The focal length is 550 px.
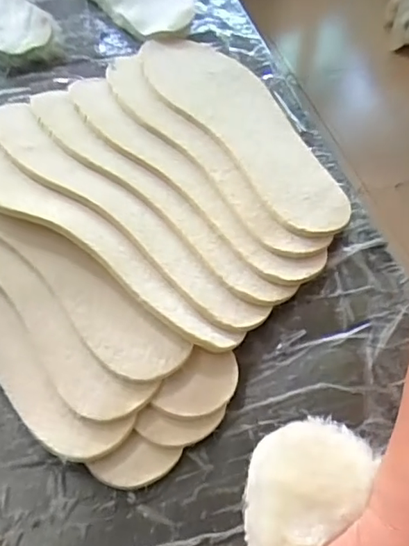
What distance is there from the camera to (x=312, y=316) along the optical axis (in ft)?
1.272

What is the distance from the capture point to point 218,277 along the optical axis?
38.2 centimetres

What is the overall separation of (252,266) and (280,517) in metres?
0.168

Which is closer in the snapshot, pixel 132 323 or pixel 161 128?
pixel 132 323

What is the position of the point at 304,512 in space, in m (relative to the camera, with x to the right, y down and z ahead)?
(0.055, 0.131, 0.295)

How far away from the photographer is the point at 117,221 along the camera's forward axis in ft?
1.285

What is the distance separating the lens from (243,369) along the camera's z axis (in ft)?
1.199

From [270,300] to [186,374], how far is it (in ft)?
0.268

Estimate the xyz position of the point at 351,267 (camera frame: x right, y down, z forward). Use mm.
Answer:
(110, -4, 411)

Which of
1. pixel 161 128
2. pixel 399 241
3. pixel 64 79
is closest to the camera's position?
pixel 161 128

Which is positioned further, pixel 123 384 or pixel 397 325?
pixel 397 325

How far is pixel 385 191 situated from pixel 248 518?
1395 mm

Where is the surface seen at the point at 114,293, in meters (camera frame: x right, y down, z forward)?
(-0.060, 0.014, 0.368)

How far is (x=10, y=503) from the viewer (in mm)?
320

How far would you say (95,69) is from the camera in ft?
1.801

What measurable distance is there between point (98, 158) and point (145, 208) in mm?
59

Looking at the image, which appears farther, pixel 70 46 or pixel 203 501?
pixel 70 46

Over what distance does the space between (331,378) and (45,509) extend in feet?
0.643

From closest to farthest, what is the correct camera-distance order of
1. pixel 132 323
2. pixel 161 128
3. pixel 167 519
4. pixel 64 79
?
pixel 167 519 → pixel 132 323 → pixel 161 128 → pixel 64 79

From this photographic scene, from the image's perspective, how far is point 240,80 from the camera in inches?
20.62

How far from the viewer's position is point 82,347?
34.8cm

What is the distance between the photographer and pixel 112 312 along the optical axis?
362 mm

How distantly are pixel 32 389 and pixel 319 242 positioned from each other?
0.225 meters
